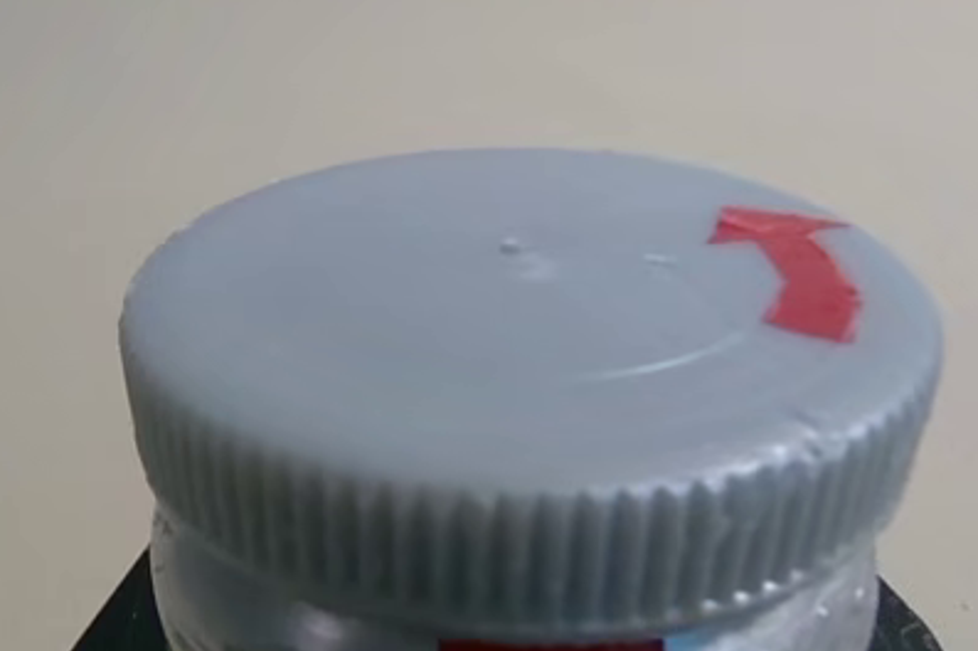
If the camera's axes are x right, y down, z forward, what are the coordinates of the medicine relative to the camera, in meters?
(0.007, 0.000, 0.058)

